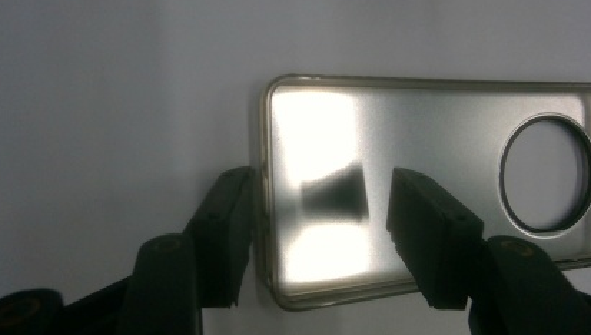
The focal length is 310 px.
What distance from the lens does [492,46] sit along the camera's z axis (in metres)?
0.134

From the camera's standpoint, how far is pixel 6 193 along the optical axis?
0.291ft

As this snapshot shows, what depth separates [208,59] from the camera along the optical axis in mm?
102

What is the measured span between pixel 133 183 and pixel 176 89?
1.30 inches

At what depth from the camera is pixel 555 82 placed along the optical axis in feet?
0.468

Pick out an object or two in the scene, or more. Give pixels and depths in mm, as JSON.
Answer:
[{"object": "case", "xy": [432, 130], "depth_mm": 127}]

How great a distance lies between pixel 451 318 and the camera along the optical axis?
0.129 m

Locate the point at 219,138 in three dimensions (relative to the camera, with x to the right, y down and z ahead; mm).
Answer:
(-25, -10, 104)

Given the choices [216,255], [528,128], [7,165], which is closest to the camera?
[216,255]

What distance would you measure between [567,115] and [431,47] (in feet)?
0.260

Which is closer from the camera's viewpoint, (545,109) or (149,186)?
(149,186)

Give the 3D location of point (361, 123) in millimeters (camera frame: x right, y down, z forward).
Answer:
(25, -17, 118)

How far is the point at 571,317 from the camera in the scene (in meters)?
0.050

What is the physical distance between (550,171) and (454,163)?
0.178 feet

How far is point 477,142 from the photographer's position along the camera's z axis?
5.23 inches

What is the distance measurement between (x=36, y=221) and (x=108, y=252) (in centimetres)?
2.2

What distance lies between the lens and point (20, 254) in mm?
90

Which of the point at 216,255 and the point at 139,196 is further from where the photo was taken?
the point at 139,196
